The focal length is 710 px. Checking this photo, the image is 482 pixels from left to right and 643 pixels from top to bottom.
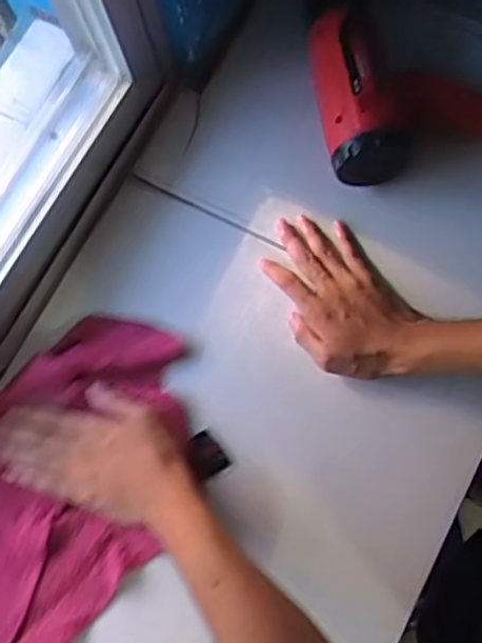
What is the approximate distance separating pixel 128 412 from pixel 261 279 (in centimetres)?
17.1

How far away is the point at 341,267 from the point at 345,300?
0.035m

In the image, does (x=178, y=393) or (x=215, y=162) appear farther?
(x=215, y=162)

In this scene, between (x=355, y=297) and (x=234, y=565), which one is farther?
(x=355, y=297)

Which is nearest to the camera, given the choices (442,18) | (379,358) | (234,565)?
(234,565)

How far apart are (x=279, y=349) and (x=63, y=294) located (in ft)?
0.667

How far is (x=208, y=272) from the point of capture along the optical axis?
677mm

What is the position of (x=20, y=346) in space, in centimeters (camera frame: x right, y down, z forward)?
(-19.6, 2.3, 65.5)

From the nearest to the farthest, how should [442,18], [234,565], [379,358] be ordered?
[234,565] → [379,358] → [442,18]

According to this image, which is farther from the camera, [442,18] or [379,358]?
[442,18]

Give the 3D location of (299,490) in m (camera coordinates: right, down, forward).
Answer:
(0.052, 0.149, 0.619)

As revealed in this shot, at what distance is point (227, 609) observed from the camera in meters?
0.471

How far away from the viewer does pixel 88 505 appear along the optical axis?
1.996ft

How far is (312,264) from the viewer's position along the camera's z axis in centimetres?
64.1

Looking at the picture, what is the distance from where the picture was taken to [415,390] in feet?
1.993

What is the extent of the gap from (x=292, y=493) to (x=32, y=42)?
0.533m

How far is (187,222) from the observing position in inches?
27.18

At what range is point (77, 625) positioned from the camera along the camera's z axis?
1.956 ft

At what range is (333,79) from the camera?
620 mm

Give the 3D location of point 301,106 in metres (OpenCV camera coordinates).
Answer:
(0.068, -0.239, 0.796)

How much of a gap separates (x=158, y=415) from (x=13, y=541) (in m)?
0.159

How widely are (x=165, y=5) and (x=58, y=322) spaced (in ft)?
0.959

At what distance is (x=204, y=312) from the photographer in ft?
2.187
